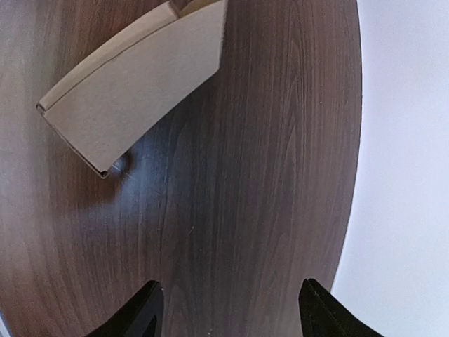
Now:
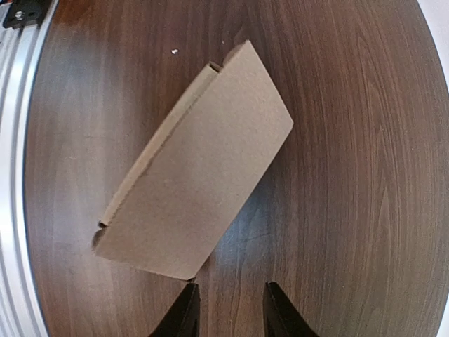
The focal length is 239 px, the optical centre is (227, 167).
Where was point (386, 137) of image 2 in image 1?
[299, 86]
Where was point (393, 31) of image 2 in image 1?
[324, 5]
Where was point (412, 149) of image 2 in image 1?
[320, 101]
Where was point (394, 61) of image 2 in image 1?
[319, 28]
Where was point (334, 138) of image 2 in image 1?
[255, 76]
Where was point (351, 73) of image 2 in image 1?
[278, 28]
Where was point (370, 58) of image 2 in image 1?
[298, 21]
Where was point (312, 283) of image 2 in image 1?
[229, 199]
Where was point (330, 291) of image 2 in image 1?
[244, 208]
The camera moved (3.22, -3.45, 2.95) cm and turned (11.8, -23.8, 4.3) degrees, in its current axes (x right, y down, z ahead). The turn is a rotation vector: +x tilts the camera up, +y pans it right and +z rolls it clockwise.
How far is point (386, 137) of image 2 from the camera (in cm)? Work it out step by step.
Match in image 1: (299, 86)
Lens distortion: too large to triangulate
Depth by eye ~ 27.1 cm
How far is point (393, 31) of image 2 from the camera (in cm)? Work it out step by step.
Match in image 1: (324, 5)
Lens distortion: too large to triangulate
Depth by eye ~ 31.0 cm
